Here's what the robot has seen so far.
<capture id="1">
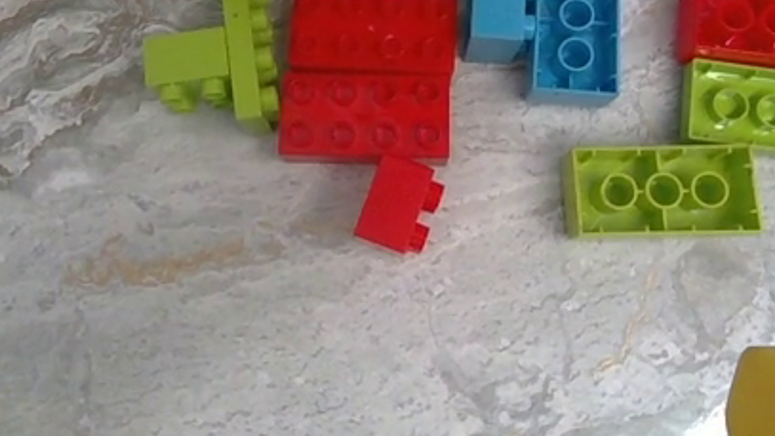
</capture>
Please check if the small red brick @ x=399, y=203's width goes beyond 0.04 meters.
nope
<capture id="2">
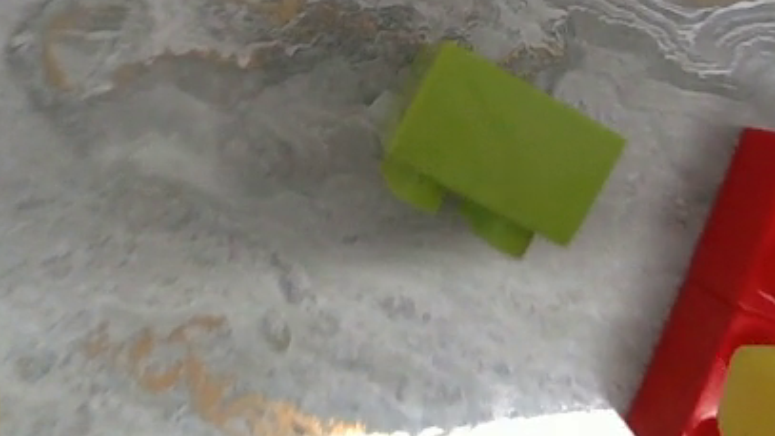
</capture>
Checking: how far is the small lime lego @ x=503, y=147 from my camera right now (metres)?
0.112
